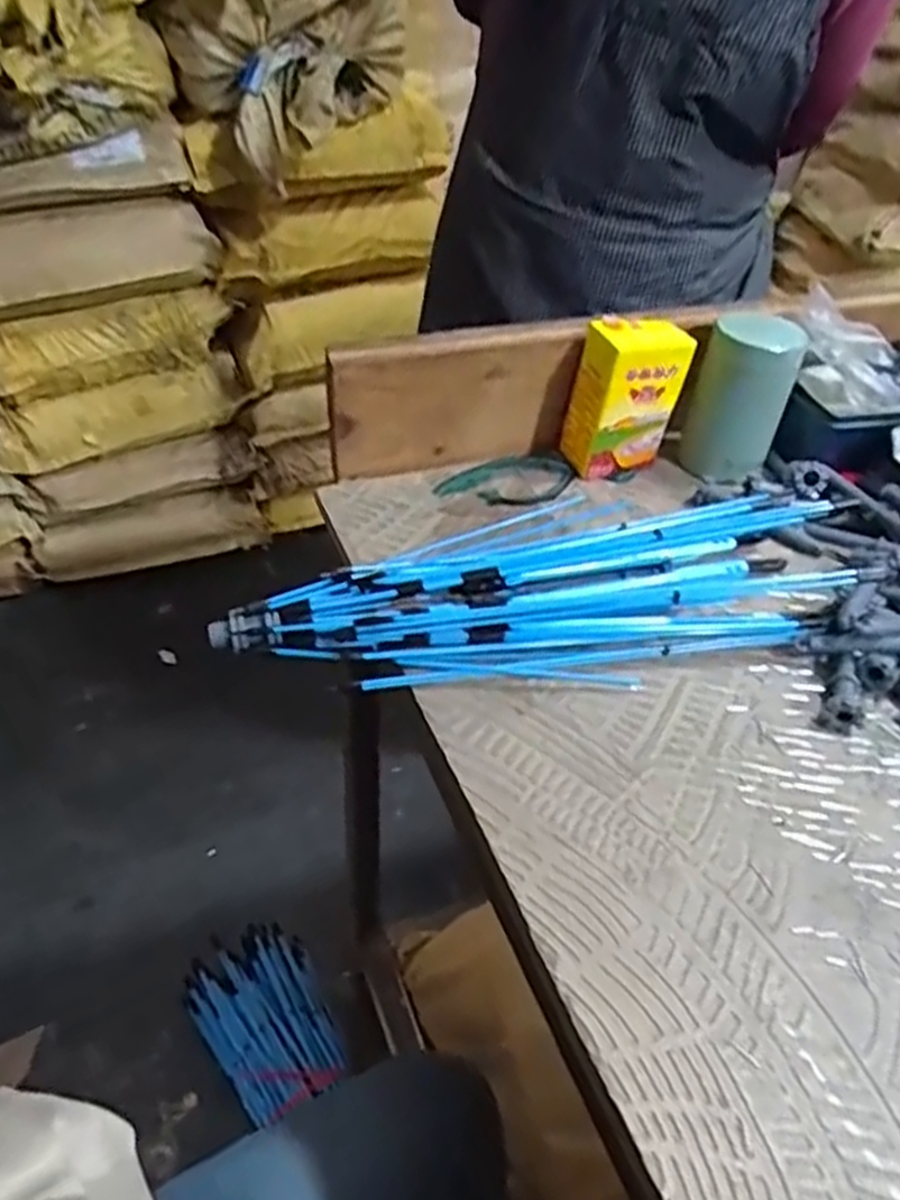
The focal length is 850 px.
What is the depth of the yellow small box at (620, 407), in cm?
61.8
